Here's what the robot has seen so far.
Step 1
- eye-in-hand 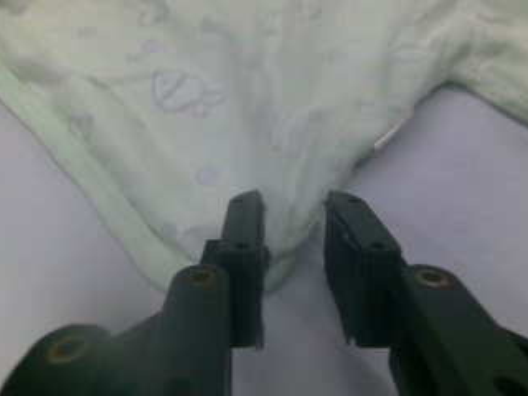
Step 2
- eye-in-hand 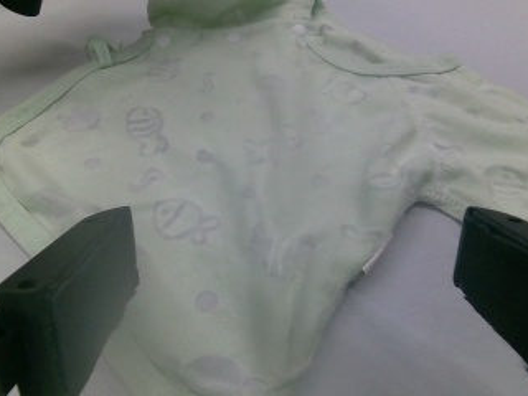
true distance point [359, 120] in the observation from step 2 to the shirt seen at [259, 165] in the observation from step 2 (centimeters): 6.1
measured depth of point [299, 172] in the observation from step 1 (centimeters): 10.4
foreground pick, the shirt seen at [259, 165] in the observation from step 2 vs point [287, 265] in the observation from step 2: point [287, 265] in the observation from step 2
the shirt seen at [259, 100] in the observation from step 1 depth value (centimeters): 13.7
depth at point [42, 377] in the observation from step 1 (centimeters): 5.1
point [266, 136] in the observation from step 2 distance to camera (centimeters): 18.4
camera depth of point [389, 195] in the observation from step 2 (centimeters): 14.5
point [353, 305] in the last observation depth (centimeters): 13.2
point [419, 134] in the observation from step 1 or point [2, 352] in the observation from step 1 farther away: point [419, 134] in the observation from step 1
